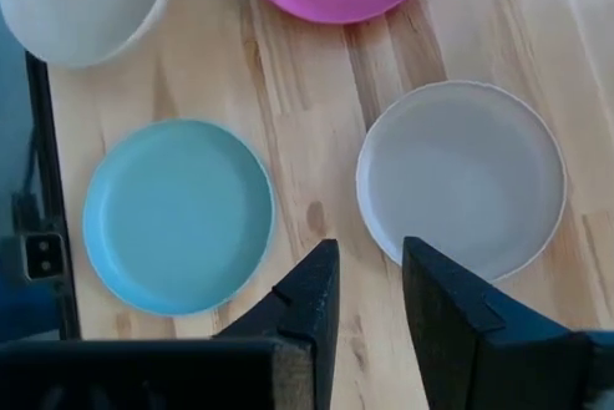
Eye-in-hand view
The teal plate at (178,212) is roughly nineteen centimetres across.
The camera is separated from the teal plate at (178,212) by forty centimetres.
